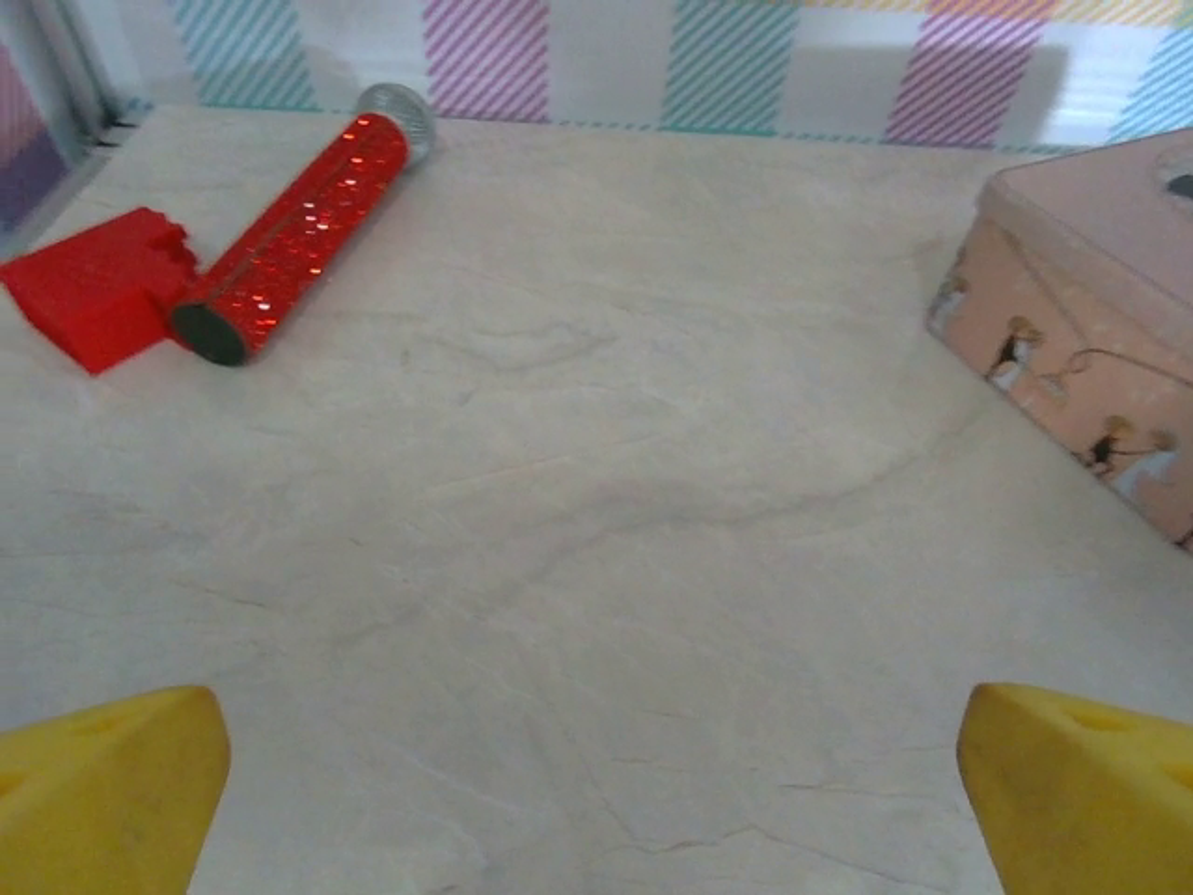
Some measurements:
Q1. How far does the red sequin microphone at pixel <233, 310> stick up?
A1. roughly 0.046m

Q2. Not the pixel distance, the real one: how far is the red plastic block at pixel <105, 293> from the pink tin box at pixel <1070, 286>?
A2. roughly 0.432m

